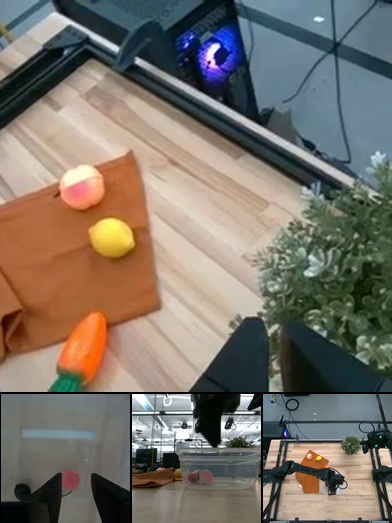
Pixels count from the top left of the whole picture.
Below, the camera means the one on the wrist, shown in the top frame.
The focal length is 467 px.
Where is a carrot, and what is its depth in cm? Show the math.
Location: (77, 358)
Opposite edges: (62, 349), (100, 366)
Span in pixels = sqrt((100 - 62)^2 + (366 - 349)^2) = 42 px
Actual span ≈ 4.0 cm
Distance from the camera = focal length * actual span / span in pixels = 467 * 4.0 / 42 = 44.5 cm
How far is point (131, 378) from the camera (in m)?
0.461
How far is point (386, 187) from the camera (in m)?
0.279
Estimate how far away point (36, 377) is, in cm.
48.5
